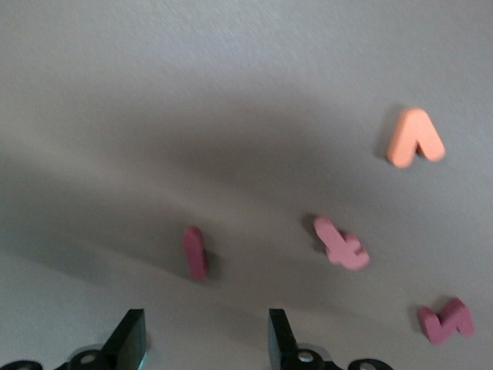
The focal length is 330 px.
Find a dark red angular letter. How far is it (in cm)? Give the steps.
Location: (445, 320)
Edges: (421, 328), (470, 313)
Apparent size = sqrt((470 - 421)^2 + (328 - 313)^2) = 51 px
Actual size: about 2.8 cm
Depth = focal length * actual size / apparent size = 330 * 2.8 / 51 = 18.1 cm
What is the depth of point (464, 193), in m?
0.164
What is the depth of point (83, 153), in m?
0.161
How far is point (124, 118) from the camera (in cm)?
15.4
